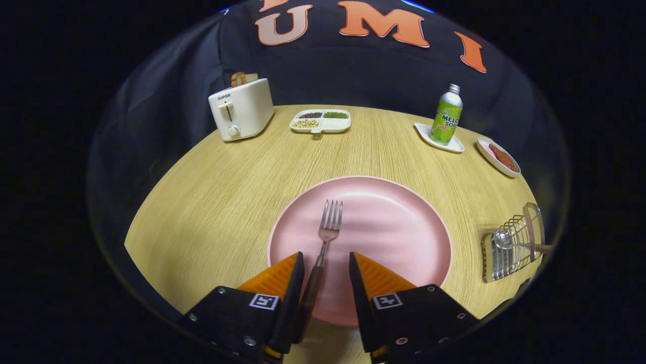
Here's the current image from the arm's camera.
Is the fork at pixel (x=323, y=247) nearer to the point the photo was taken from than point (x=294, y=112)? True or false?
true
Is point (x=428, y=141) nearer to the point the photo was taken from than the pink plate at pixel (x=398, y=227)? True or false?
false
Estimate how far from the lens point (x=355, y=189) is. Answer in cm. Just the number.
22.3
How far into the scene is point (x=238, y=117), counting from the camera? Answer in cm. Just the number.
31.5
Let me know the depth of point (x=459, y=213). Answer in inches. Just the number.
7.6
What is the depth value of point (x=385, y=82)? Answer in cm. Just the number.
48.7
